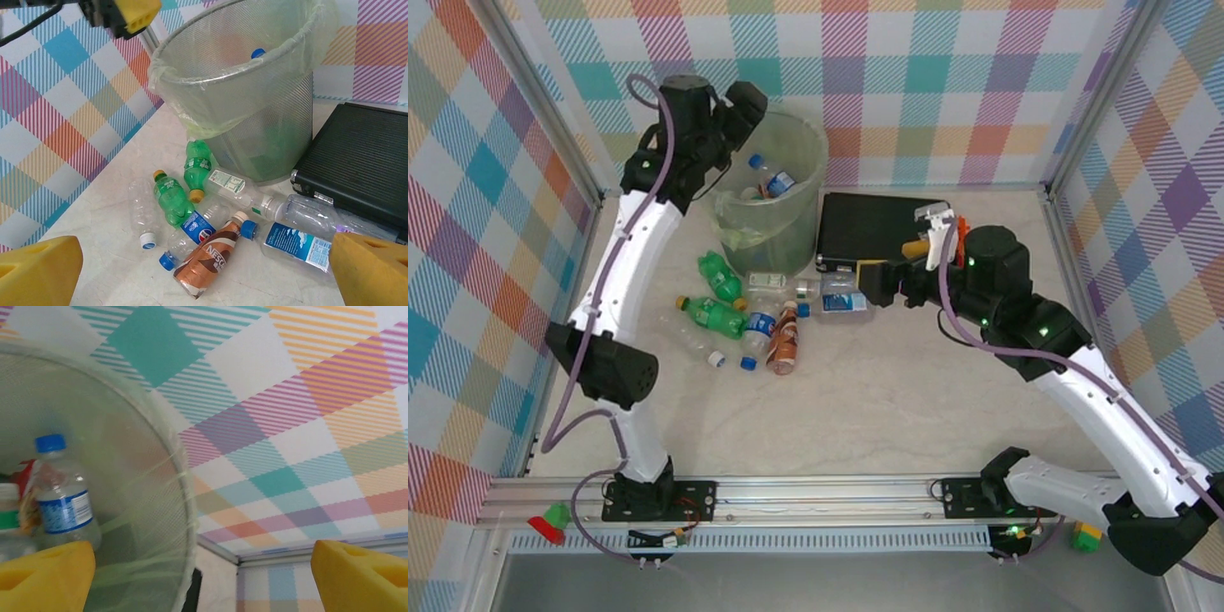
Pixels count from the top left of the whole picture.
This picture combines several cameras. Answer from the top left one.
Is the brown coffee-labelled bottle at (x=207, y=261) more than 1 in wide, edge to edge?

yes

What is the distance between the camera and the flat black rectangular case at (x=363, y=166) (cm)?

39.6 cm

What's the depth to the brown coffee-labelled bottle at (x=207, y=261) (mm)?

400 mm

